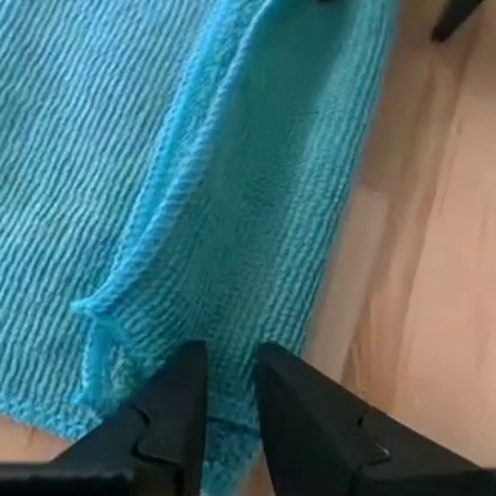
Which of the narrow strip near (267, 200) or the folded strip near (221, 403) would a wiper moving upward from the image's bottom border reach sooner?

the folded strip

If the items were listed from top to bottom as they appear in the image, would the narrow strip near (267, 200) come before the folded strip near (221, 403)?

yes

